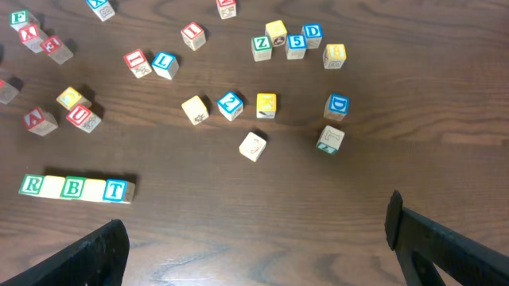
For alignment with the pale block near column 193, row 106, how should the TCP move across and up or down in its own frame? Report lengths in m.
0.093m left, 0.047m down
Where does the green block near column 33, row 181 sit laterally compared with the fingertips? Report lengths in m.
0.317m left
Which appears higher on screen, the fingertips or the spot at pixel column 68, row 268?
the fingertips
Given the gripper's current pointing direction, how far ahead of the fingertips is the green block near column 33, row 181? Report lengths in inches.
~9.3in
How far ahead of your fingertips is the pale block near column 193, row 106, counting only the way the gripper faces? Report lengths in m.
~0.318m
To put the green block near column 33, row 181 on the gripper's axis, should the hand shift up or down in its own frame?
down
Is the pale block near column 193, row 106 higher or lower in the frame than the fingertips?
higher
